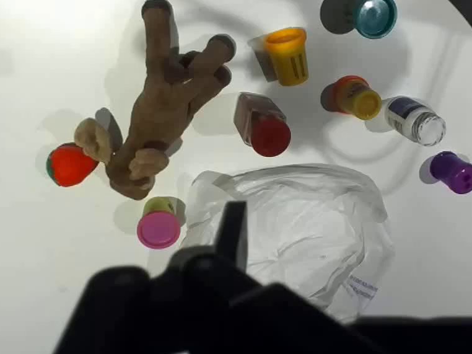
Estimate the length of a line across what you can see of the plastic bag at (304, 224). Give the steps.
True span ~ 30.5 cm
Edges: (199, 175), (388, 264)
Apparent span = sqrt((388 - 199)**2 + (264 - 175)**2) = 209 px
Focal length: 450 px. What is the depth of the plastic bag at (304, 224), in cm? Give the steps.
Distance = focal length * true span / apparent span = 450 * 30.5 / 209 = 65.7 cm
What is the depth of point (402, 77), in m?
0.61
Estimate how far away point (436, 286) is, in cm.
77.6
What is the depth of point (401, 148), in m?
0.65
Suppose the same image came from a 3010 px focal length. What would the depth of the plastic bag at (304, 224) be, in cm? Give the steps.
Distance = focal length * true span / apparent span = 3010 * 30.5 / 209 = 439.3 cm
